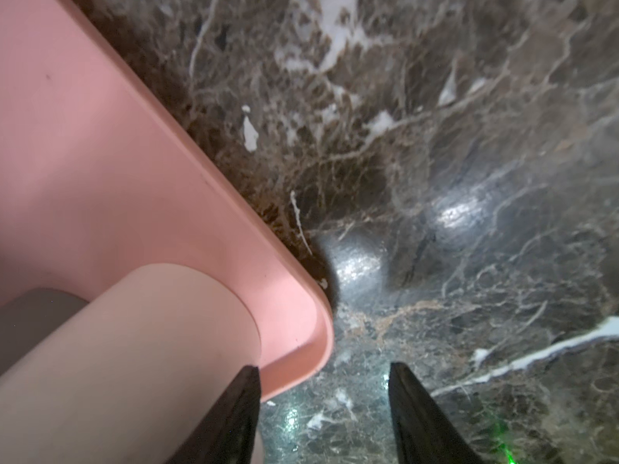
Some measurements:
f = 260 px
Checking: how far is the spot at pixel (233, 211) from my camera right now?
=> Somewhere near 110 millimetres.
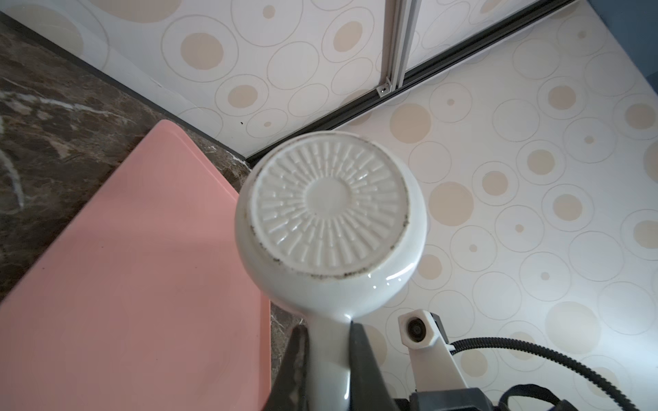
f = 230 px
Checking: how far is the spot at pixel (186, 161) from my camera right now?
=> Somewhere near 343 millimetres.
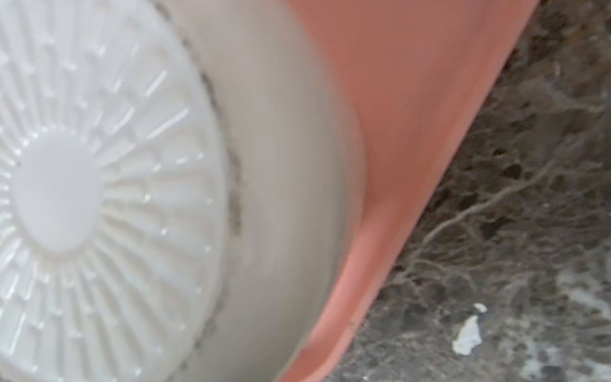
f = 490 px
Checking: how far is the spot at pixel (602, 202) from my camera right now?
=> Somewhere near 141 millimetres.
